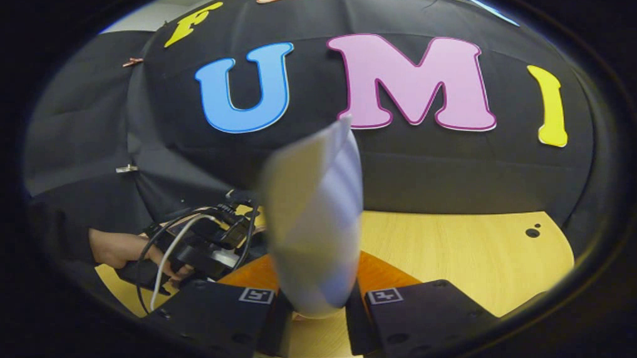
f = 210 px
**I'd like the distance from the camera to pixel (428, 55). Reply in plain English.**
From where the picture was taken, pixel (428, 55) is about 31 centimeters away.

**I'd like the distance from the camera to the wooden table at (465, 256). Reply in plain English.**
From where the picture was taken, the wooden table at (465, 256) is about 32 centimeters away.

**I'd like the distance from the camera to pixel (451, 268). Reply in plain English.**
From where the picture was taken, pixel (451, 268) is about 30 centimeters away.

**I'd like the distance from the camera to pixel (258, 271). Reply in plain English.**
From where the picture was taken, pixel (258, 271) is about 10 centimeters away.

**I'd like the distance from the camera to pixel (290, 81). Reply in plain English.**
From where the picture was taken, pixel (290, 81) is about 43 centimeters away.

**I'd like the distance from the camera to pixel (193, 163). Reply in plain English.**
From where the picture was taken, pixel (193, 163) is about 63 centimeters away.

